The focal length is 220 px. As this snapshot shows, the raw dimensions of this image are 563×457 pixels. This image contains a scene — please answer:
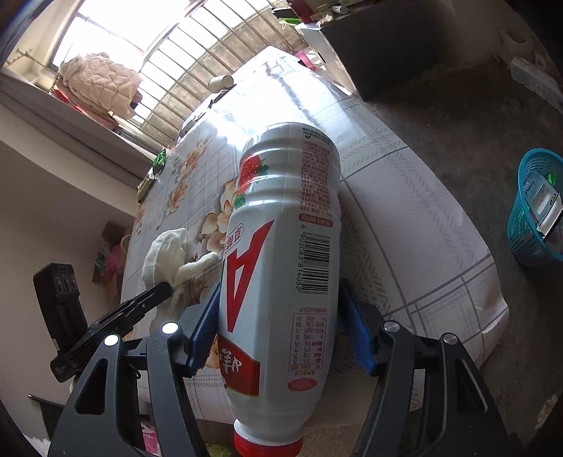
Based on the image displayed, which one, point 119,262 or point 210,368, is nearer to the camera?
point 210,368

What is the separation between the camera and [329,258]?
9.3cm

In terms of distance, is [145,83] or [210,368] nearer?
[210,368]

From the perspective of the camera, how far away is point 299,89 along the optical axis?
24.1 cm

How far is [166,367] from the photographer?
5.1cm

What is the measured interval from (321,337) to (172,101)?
2.47 metres

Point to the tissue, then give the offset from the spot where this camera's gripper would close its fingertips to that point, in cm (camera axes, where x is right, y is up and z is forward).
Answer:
[169, 260], offset (-12.1, 0.6, 8.4)

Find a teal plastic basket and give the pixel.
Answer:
[535,211]

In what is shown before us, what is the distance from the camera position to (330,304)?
87 mm

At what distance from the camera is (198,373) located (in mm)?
165

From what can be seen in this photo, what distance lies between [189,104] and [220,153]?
2157mm

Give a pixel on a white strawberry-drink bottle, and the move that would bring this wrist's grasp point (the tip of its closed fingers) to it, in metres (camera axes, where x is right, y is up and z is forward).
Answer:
(282, 253), offset (0.000, 0.028, -0.043)

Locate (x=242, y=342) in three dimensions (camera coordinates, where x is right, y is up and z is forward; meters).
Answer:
(-0.015, -0.044, 0.078)

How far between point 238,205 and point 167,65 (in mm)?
2301

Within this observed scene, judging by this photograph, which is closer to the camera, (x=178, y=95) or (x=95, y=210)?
(x=95, y=210)

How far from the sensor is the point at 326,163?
0.358ft

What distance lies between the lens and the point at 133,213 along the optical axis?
44.98 inches

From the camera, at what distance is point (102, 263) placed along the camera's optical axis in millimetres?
1089

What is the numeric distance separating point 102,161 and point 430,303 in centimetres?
158.9

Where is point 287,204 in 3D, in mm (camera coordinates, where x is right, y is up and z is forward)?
(3, 12, 91)
